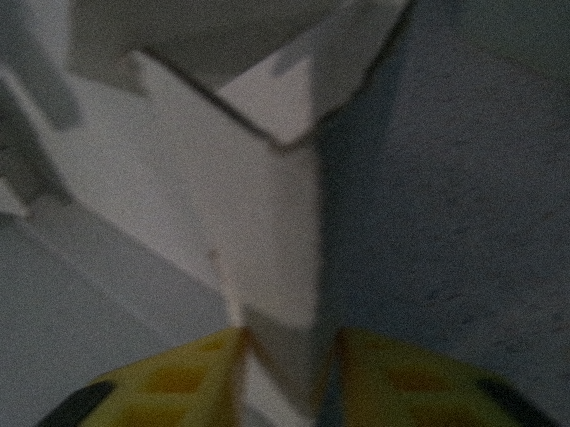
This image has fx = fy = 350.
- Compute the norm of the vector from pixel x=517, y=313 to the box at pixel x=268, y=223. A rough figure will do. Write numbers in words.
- one hundred thirty-eight millimetres
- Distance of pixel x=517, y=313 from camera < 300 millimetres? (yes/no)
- yes
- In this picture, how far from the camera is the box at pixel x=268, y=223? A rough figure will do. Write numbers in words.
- fifty-two millimetres
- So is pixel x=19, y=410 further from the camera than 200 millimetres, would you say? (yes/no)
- no
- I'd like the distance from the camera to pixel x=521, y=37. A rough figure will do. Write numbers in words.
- two hundred nineteen millimetres
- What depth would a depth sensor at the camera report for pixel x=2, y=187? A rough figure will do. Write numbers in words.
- one hundred seventy-five millimetres
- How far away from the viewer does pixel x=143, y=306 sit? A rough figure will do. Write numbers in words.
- one hundred sixty-one millimetres
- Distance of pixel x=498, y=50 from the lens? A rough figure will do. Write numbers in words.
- two hundred thirty-eight millimetres
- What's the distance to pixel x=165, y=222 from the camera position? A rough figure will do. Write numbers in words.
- one hundred forty-one millimetres
